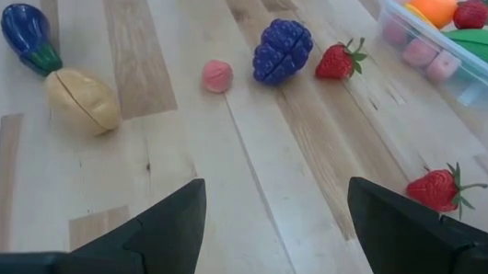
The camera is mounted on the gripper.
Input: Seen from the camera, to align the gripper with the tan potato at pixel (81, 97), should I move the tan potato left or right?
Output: right
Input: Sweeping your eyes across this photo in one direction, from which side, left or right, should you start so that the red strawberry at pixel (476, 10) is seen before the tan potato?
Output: right
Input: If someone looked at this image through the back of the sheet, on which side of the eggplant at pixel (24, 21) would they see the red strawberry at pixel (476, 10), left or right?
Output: left
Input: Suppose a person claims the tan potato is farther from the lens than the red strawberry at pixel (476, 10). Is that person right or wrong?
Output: wrong
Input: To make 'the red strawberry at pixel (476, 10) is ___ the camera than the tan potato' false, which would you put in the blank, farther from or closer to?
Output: closer to
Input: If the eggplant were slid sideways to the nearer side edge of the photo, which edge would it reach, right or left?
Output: left
